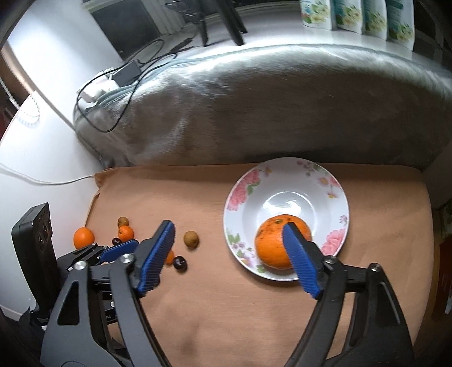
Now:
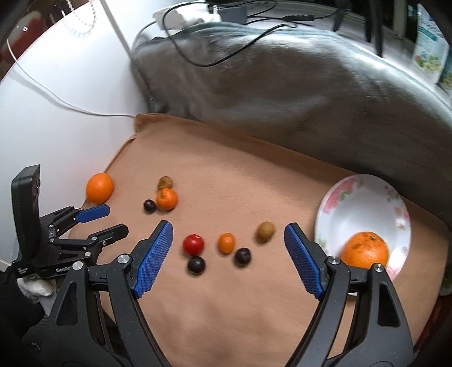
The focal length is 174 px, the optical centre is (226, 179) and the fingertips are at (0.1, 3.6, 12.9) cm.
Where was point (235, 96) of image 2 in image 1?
[142, 141]
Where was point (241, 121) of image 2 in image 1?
[153, 158]
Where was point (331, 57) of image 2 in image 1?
[172, 85]
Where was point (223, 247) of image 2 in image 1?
[166, 260]
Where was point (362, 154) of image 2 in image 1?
[251, 145]
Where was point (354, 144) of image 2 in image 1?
[236, 140]
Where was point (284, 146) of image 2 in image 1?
[192, 164]
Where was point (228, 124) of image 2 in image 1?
[148, 163]
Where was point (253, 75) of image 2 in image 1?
[142, 122]
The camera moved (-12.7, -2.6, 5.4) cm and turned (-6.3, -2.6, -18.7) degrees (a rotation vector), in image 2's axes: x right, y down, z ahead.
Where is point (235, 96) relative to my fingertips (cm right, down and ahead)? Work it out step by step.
In image 1: (142, 141)
Lens distortion: too large to triangulate
Estimated depth: about 24.2 cm
Right of the camera: about 1.4 cm
Down from the camera: about -12.6 cm
From the fingertips = (right, down, depth) - fingertips = (1.4, -12.6, 24.2) - (0.1, 3.6, 12.9) = (1.3, -16.2, 11.3) cm
Between the fingers? no
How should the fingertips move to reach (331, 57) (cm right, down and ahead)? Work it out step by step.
In image 1: (172, 85)
Lens distortion: too large to triangulate
Estimated depth: about 12.7 cm
Right of the camera: about 11.3 cm
Down from the camera: about -13.1 cm
From the fingertips = (right, down, depth) - fingertips = (11.3, -13.1, 12.7) - (0.1, 3.6, 12.9) = (11.2, -16.7, -0.2) cm
Between the fingers? no
